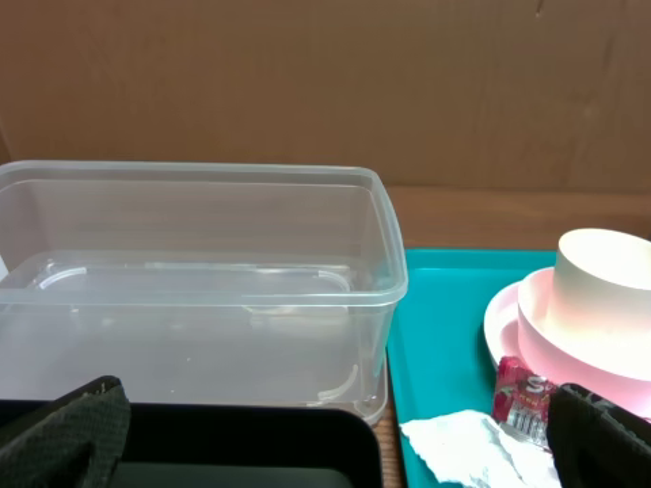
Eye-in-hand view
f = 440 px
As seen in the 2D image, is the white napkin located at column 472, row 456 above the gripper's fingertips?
no
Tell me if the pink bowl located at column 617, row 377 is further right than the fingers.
yes
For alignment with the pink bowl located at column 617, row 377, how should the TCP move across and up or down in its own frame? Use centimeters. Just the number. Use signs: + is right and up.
16.3, -10.9
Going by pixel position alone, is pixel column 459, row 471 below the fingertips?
yes
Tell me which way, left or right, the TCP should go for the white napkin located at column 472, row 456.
right
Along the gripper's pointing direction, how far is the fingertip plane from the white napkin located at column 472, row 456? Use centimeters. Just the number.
10.0
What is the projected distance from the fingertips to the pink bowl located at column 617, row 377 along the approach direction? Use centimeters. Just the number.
12.5
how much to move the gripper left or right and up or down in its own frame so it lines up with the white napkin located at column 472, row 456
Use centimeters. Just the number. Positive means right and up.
7.6, -14.4
